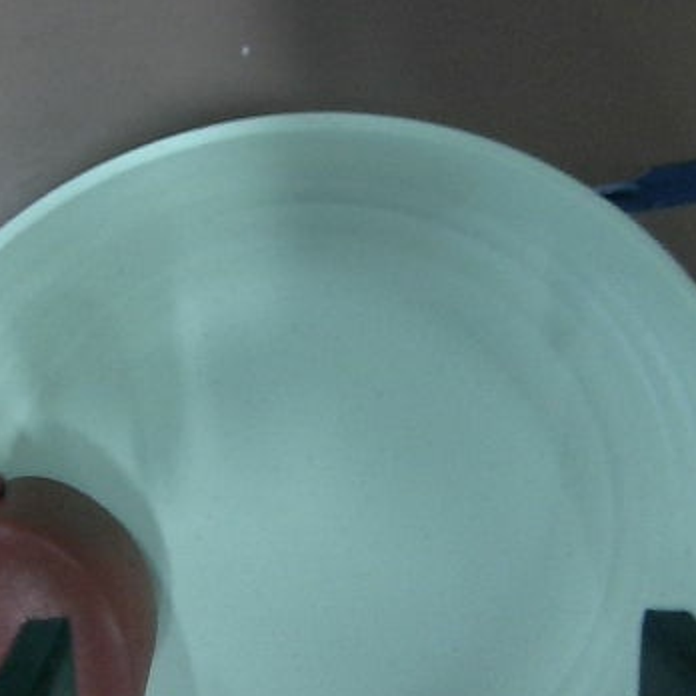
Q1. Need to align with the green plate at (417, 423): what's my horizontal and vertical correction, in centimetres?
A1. Translate 1.9 centimeters right and 2.5 centimeters up.

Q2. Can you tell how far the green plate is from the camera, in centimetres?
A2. I'd estimate 21.2 centimeters.

